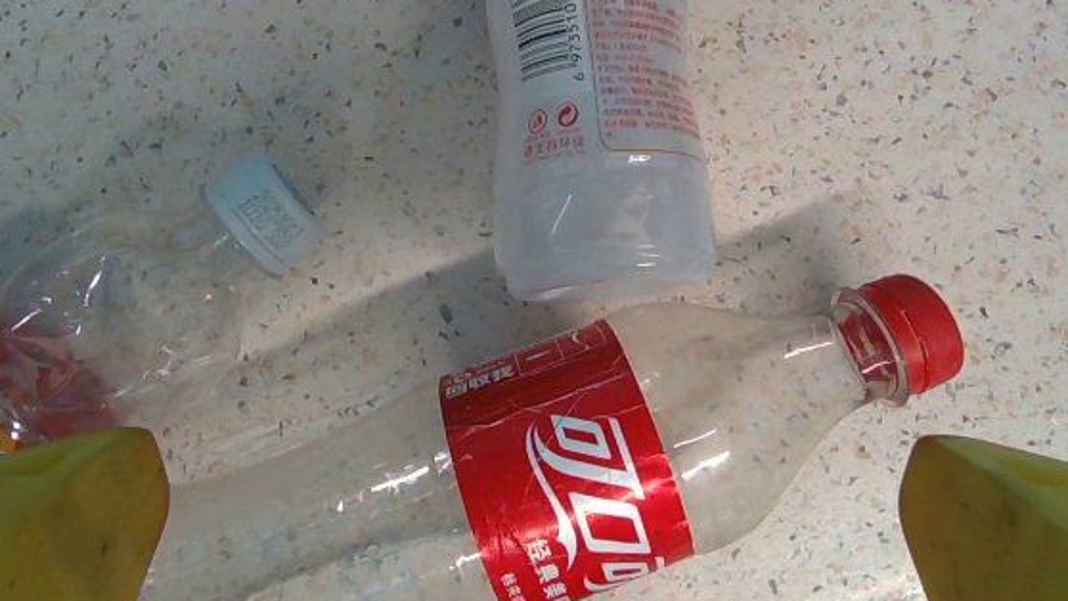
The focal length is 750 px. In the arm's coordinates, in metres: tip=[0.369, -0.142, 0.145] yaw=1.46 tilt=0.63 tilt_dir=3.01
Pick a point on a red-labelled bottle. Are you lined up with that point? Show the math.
Red-labelled bottle: at (559, 477)
Going straight down, the gripper lands at: (525, 405)
Gap right in the picture ≈ 0.008 m
Gap up in the picture ≈ -0.015 m
Picture right, in the arm's axes = (cos(yaw), sin(yaw)) = (cos(1.46), sin(1.46)) = (0.111, 0.994)
Picture up, in the arm's axes = (-sin(yaw), cos(yaw)) = (-0.994, 0.111)
Move = gap right × picture right + gap up × picture up = 0.008 × (0.111, 0.994) + (-0.015) × (-0.994, 0.111) = (0.016, 0.006) m
New position = tip + move = (0.369, -0.142) + (0.016, 0.006) = (0.385, -0.136) m
Distance to move = √(0.016² + 0.006²) = 0.017 m
Lined up (within 0.02 m)? 0.017 < 0.02, so yes
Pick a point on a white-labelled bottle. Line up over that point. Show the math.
White-labelled bottle: at (588, 29)
Going straight down, the gripper lands at: (525, 405)
Gap right in the picture ≈ 0.014 m
Gap up in the picture ≈ 0.087 m
Picture right, in the arm's axes = (cos(yaw), sin(yaw)) = (cos(1.46), sin(1.46)) = (0.111, 0.994)
Picture up, in the arm's axes = (-sin(yaw), cos(yaw)) = (-0.994, 0.111)
Move = gap right × picture right + gap up × picture up = 0.014 × (0.111, 0.994) + 0.087 × (-0.994, 0.111) = (-0.085, 0.024) m
New position = tip + move = (0.369, -0.142) + (-0.085, 0.024) = (0.284, -0.118) m
Distance to move = √((-0.085)² + 0.024²) = 0.088 m
Already lined up (within 0.02 m)? 0.088 ≥ 0.02, so no
